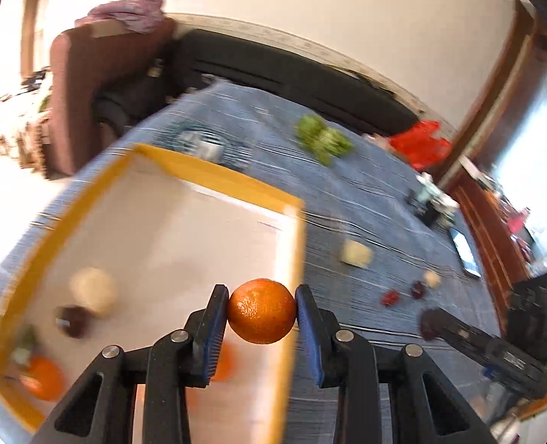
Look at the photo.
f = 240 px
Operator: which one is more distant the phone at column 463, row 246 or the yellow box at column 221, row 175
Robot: phone
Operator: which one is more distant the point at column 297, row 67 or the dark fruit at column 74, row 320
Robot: point at column 297, row 67
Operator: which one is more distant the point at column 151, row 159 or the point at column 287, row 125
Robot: point at column 287, row 125
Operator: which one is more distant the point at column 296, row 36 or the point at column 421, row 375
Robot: point at column 296, row 36
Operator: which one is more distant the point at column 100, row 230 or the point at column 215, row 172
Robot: point at column 215, row 172
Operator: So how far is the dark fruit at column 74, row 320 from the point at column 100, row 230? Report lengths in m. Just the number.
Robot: 0.103
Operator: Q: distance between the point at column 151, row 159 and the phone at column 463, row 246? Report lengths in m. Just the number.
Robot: 0.688
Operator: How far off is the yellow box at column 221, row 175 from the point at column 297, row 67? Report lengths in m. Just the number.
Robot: 1.306
